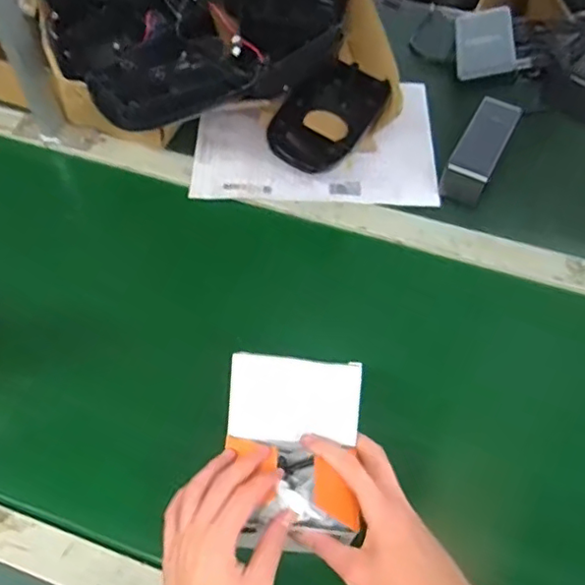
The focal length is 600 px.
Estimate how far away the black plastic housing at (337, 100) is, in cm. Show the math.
Edge pixels: (364, 71), (286, 163)
Real size ≈ 13.5 cm
Size in pixels = sqrt((364 - 286)^2 + (163 - 71)^2) = 121 px
Depth = focal length * real size / size in pixels = 600 * 13.5 / 121 = 66.9 cm
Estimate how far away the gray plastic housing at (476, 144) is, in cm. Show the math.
Edge pixels: (503, 101), (453, 201)
Real size ≈ 12.8 cm
Size in pixels = sqrt((503 - 453)^2 + (201 - 101)^2) = 112 px
Depth = focal length * real size / size in pixels = 600 * 12.8 / 112 = 68.6 cm
